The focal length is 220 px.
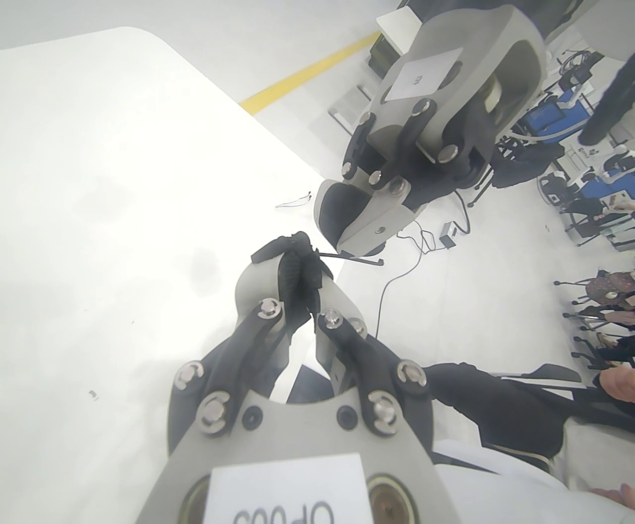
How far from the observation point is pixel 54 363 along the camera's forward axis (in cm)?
22.9

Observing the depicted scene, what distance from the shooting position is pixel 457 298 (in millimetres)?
1835

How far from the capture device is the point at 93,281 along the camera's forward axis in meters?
0.266

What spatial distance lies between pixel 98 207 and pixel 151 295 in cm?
13.8

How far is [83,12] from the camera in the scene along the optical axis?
3.726 feet

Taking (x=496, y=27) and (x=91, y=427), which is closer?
(x=496, y=27)

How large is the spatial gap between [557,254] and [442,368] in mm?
4408

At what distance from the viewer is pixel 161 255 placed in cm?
31.0

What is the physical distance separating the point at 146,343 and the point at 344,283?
1.138 m

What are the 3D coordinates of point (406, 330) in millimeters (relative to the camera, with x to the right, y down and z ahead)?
(654, 457, 1433)

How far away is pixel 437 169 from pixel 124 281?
34.7 cm

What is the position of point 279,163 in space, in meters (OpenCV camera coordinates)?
(-0.055, -0.208, 0.475)

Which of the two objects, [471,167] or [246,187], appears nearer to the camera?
[471,167]

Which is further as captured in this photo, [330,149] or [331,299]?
[330,149]

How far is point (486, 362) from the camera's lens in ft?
5.662

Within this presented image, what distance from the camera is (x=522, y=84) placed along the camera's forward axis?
0.098m

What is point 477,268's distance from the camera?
2184 millimetres

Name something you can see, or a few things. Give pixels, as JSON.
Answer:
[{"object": "thin black zip tie", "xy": [347, 258]}, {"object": "loose zip tie", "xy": [295, 203]}]
